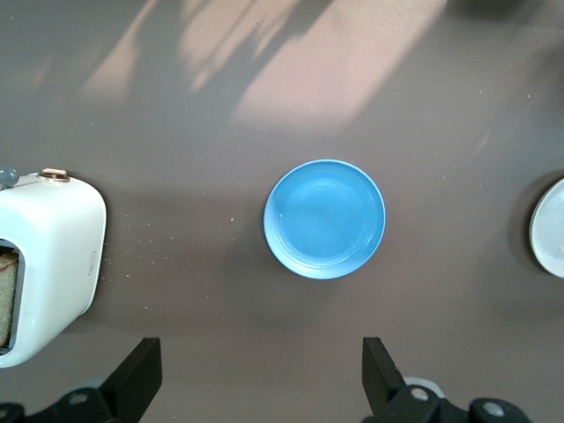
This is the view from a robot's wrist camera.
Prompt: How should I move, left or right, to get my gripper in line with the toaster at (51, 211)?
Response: Left.

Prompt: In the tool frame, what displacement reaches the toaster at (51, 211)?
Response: Left 269 mm; up 45 mm; forward 244 mm.

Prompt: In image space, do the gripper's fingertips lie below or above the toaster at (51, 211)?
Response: Below.

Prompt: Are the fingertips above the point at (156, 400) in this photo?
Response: Yes.

